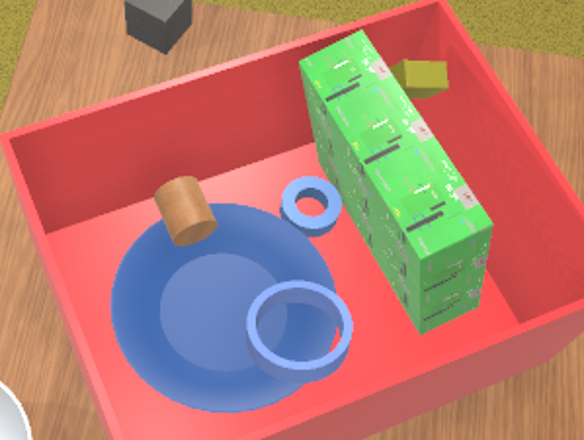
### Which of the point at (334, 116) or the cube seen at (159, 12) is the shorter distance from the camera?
the point at (334, 116)

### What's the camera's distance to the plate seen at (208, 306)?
about 0.802 metres

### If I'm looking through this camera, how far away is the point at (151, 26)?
about 0.916 metres

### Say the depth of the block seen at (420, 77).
about 0.764 metres

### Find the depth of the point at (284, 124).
about 0.849 metres

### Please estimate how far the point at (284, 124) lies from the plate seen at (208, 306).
about 0.190 metres

